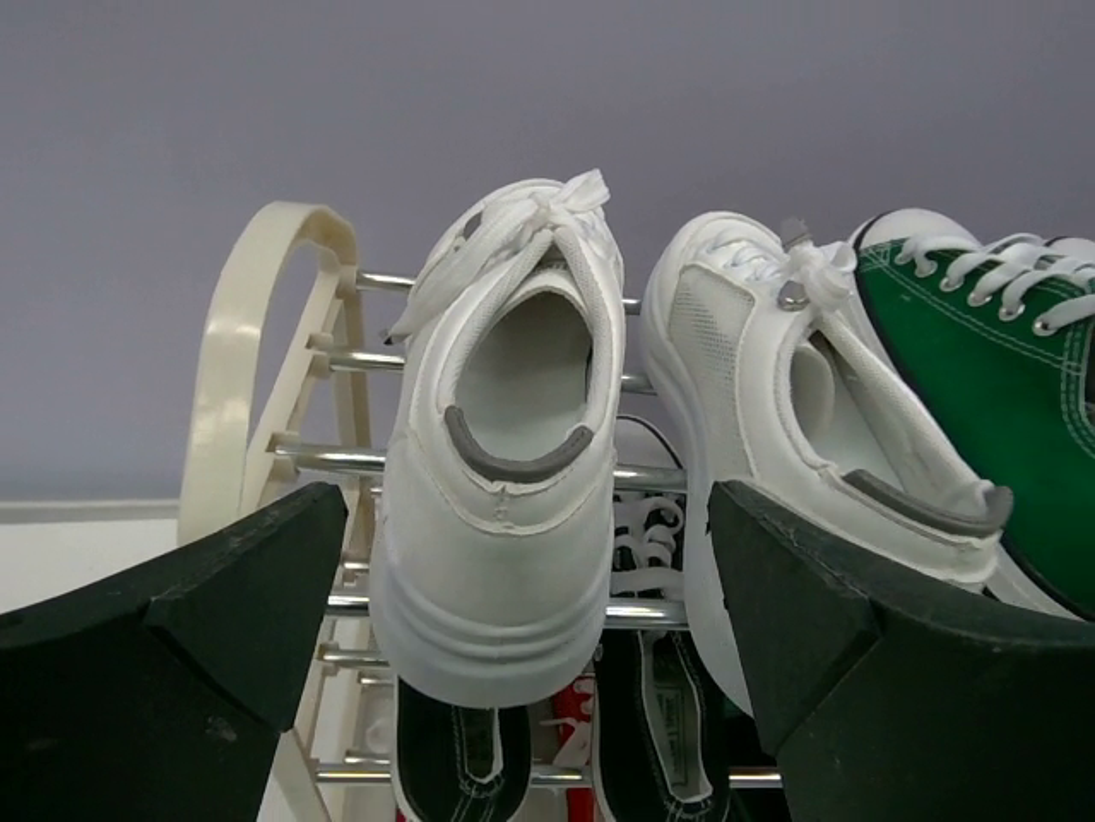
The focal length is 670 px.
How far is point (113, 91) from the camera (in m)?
0.38
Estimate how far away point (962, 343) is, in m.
0.27
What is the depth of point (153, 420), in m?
0.56
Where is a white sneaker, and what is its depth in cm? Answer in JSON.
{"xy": [491, 548], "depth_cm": 16.2}
